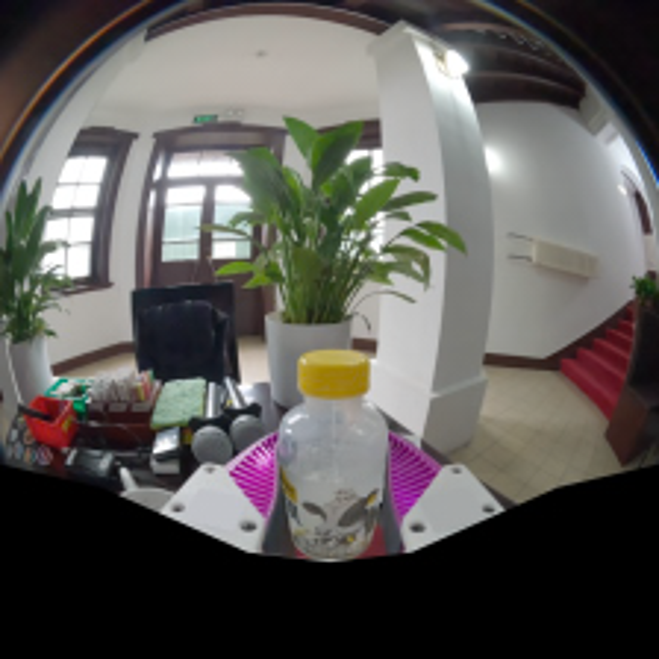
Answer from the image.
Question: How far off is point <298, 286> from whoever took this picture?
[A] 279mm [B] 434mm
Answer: B

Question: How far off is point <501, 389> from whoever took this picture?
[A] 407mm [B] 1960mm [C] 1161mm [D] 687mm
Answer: B

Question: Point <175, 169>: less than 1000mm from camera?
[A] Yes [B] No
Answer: B

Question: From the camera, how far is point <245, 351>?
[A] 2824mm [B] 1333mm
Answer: A

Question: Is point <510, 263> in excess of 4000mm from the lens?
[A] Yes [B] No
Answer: B

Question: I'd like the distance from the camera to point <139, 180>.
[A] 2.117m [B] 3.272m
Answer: A

